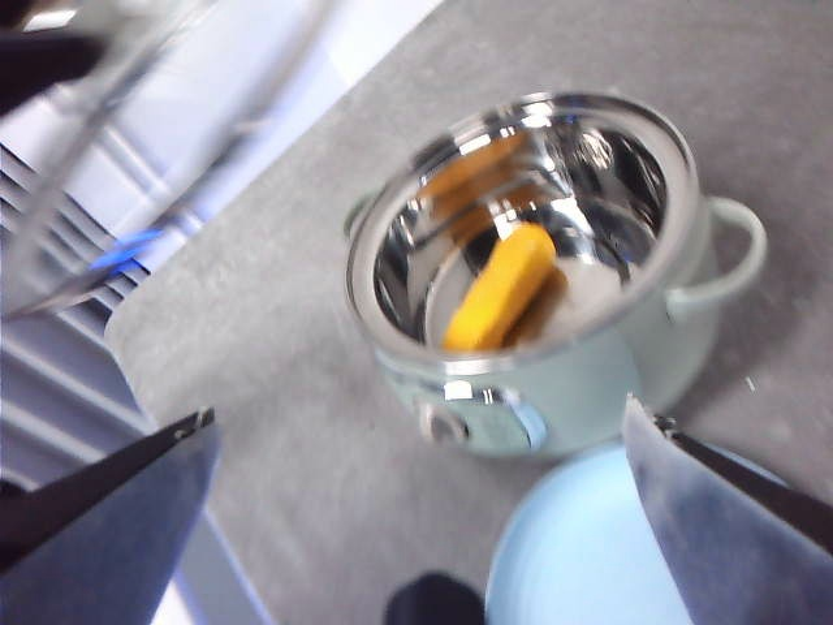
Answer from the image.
Question: What is the distance between the camera and the corn at (500, 289)?
a. 23.1cm b. 41.7cm
Answer: b

Question: Is the corn at (500, 289) leftwards compared to the claw?
a. No b. Yes
Answer: a

